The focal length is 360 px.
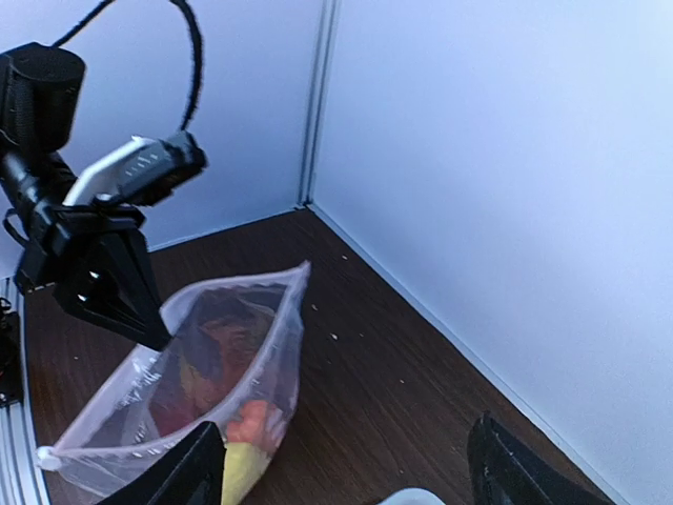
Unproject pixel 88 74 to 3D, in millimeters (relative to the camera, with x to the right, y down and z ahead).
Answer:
(-426, -297, 445)

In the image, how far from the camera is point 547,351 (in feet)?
1.625

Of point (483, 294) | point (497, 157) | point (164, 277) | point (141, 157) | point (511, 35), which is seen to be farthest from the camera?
point (164, 277)

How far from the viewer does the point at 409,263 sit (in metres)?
0.708

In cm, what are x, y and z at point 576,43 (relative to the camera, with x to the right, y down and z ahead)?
(30.3, -26.6, 33.7)

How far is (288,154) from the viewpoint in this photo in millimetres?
842

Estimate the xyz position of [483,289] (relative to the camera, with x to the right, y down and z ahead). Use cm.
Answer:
(24.3, 6.8, 57.9)

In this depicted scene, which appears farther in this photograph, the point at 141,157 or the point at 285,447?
the point at 285,447

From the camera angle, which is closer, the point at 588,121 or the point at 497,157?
the point at 588,121

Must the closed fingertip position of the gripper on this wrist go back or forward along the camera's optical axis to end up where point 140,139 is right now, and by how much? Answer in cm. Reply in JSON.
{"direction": "forward", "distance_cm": 8.7}

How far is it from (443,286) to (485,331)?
118mm

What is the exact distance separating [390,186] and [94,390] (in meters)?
0.645

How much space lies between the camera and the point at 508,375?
0.567m

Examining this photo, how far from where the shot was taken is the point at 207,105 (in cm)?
63.4

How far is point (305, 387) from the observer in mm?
516

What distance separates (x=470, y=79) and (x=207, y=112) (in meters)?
0.494

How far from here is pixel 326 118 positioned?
0.798 meters

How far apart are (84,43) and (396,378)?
76.3cm

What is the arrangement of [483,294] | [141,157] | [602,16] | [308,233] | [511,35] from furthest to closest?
[308,233] → [483,294] → [511,35] → [602,16] → [141,157]

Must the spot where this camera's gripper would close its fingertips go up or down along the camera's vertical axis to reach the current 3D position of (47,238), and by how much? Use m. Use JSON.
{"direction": "up", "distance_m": 0.061}

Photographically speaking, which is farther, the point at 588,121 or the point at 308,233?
the point at 308,233

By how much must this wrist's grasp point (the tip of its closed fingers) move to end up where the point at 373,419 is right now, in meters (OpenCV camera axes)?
(0.046, 0.197, 0.398)

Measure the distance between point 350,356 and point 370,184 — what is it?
35.7 cm

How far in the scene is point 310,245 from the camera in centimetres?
78.4

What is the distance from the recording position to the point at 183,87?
58.0 centimetres

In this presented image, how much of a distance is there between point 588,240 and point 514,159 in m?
0.159

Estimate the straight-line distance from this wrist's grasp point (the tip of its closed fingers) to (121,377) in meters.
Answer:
0.193
